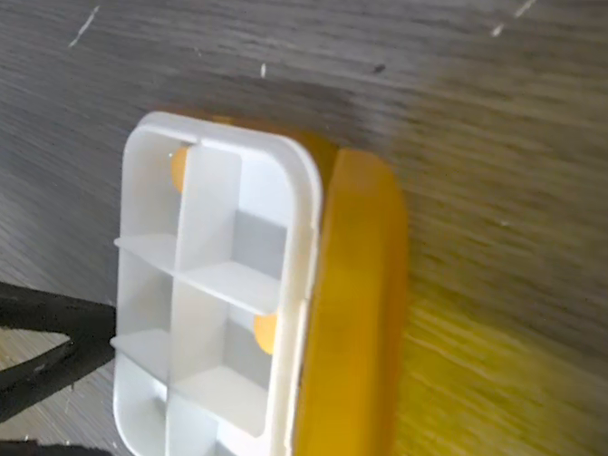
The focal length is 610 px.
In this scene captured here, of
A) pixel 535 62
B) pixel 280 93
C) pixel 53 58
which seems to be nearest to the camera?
pixel 535 62

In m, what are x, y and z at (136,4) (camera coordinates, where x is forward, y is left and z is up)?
(0.177, 0.051, 0.062)

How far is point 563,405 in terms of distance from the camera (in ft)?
0.371

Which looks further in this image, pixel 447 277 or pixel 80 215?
pixel 80 215

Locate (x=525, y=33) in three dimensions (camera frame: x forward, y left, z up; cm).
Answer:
(10.8, -3.7, 3.1)

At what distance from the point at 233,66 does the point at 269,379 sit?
0.073 metres

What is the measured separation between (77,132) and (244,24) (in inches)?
3.47

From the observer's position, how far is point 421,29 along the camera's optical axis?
0.120m

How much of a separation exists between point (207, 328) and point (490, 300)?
67mm

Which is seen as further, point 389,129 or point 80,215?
point 80,215

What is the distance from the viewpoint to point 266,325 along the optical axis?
135 mm

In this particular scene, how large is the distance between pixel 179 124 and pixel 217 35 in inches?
1.05

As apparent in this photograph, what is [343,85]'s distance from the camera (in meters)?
0.133

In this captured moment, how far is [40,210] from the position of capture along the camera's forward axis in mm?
233

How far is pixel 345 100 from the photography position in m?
0.134

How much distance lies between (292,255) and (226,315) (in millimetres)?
34

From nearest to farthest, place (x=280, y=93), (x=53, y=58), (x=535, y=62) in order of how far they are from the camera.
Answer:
1. (x=535, y=62)
2. (x=280, y=93)
3. (x=53, y=58)

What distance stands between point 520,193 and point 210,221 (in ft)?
0.223

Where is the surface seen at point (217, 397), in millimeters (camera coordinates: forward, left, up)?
(145, 22, -38)

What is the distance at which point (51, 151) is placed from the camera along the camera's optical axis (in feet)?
0.727

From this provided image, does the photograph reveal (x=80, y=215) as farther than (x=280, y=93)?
Yes

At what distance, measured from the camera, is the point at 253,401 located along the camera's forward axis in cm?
14.2

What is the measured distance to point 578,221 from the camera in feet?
0.352
